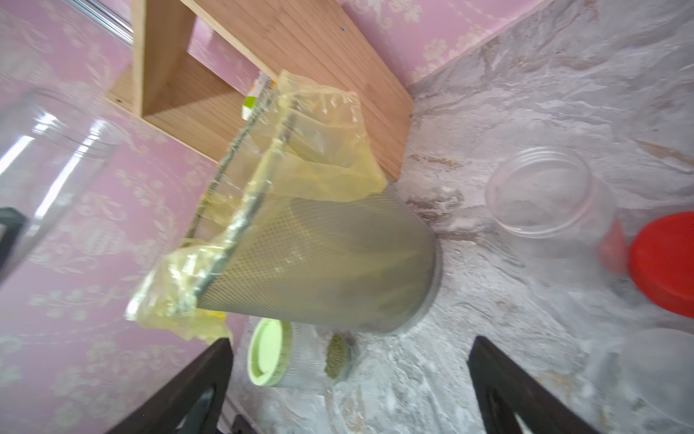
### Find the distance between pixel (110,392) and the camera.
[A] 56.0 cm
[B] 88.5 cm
[A] 56.0 cm

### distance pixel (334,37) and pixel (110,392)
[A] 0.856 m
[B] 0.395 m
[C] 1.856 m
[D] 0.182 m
[A] 0.856 m

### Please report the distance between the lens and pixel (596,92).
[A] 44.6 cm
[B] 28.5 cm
[B] 28.5 cm

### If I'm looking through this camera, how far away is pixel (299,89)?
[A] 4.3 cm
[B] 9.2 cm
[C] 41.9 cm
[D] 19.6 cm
[D] 19.6 cm

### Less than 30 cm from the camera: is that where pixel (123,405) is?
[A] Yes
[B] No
[B] No

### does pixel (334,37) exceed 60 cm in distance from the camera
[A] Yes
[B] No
[B] No

